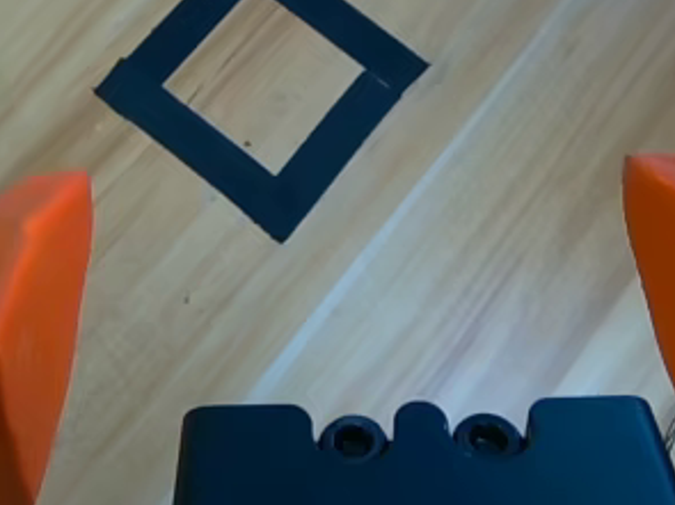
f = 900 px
1. I want to know how far the surface at <273, 117> is from the camera. Give it in cm.
37.4
2. Camera-to-black tape rectangle @ <257, 81> range, in cm?
37.7
3. how far is it the black tape rectangle @ <257, 81> to the surface at <433, 222>
Give it in cm.
9.5
